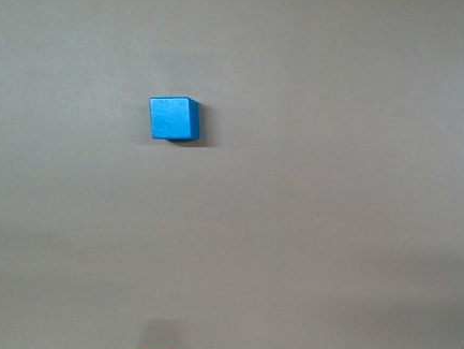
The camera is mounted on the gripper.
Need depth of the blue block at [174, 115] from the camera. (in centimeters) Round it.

50 cm

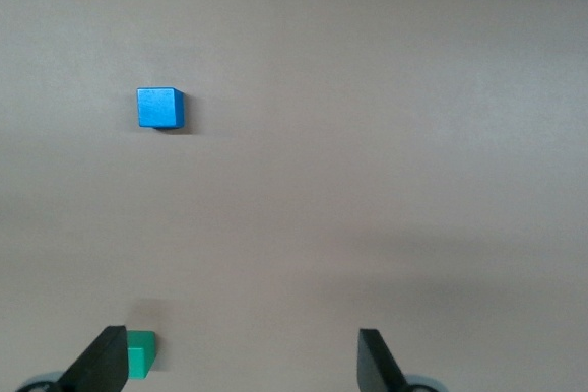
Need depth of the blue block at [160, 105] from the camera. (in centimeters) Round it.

50 cm

